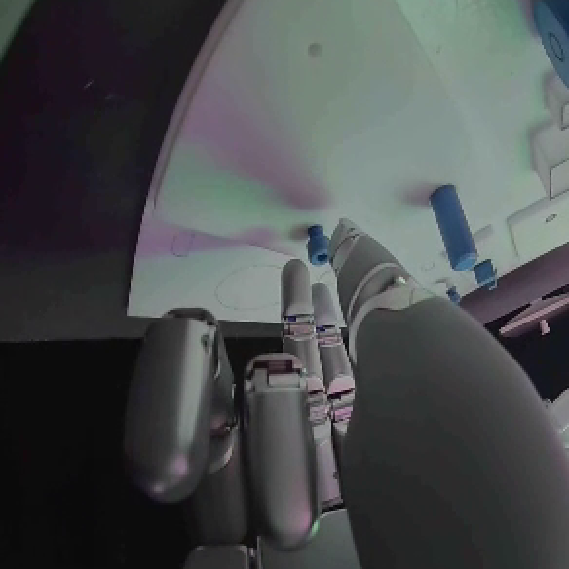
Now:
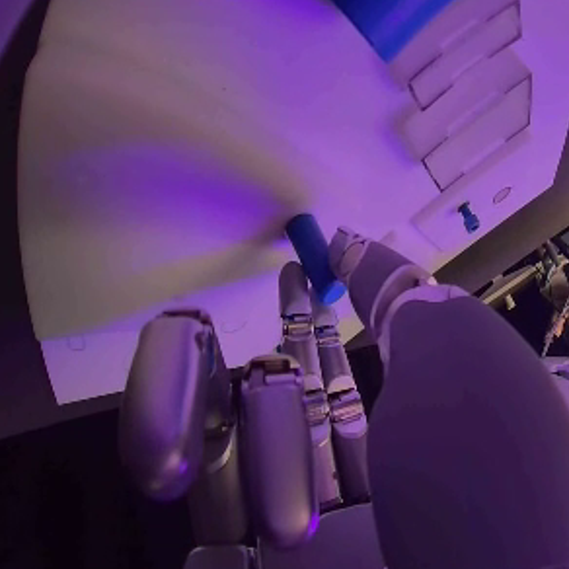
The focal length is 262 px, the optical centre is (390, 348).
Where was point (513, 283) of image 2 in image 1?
[550, 308]
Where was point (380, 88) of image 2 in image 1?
[534, 100]
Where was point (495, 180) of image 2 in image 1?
out of view
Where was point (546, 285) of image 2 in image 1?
out of view
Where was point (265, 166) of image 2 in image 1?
[432, 131]
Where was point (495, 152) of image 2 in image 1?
out of view
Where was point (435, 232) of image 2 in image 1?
[521, 236]
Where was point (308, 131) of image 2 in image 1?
[474, 114]
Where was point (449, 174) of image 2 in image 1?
[561, 186]
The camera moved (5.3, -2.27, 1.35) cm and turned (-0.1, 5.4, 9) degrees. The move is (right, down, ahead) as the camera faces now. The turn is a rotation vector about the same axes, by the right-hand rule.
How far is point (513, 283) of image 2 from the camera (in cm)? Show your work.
Match in image 1: (550, 308)
Lens distortion: too large to triangulate
Depth by eye ~ 164.4 cm
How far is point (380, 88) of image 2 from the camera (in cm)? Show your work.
Match in image 1: (534, 100)
Lens distortion: too large to triangulate
Depth by eye ~ 9.5 cm
